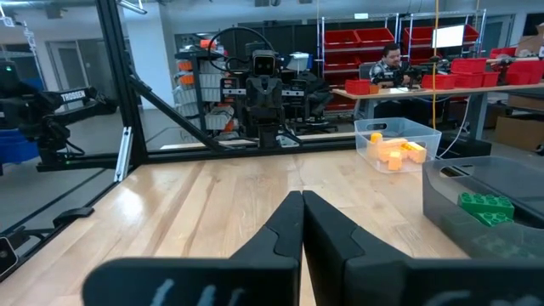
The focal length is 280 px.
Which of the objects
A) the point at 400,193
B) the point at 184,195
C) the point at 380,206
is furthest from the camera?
the point at 184,195

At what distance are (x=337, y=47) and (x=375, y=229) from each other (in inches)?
153.64

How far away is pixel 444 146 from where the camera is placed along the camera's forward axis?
2.803 meters

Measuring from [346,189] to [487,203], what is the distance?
219mm

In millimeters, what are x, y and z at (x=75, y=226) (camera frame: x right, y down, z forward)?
(-334, 121, 462)

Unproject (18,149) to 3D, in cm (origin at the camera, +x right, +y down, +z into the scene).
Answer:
(-270.1, -6.2, 289.5)

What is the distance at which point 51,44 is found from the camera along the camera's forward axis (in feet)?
13.396

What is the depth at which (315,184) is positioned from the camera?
564 mm

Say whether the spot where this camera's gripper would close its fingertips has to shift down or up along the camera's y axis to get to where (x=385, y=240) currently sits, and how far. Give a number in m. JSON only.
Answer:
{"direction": "down", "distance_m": 0.099}

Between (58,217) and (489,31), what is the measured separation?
225.98 inches

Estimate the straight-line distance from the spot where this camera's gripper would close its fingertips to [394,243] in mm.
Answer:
321

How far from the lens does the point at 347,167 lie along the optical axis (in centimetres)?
63.4

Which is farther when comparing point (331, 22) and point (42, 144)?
point (331, 22)

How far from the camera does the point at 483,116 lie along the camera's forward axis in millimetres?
2812

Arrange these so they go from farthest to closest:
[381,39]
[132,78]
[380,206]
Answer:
1. [381,39]
2. [132,78]
3. [380,206]

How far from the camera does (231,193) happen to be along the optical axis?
1.788ft

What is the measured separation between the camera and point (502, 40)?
429.9 cm

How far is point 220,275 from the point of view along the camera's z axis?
3.5cm

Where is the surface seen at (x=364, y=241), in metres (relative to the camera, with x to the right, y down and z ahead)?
(0.022, 0.021, 0.065)

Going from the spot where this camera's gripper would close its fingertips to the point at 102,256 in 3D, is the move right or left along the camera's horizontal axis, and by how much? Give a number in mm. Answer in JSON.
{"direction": "left", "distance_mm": 248}

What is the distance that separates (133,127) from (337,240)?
0.759 m

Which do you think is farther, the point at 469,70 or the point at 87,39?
the point at 87,39

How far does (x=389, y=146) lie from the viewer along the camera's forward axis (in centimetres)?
59.6

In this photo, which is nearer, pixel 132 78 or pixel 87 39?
pixel 132 78

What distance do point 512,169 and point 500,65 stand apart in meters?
2.829

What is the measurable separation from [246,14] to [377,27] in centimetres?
199.7

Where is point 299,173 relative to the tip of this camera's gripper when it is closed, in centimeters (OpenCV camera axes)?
(5.1, 2.4, 50.9)
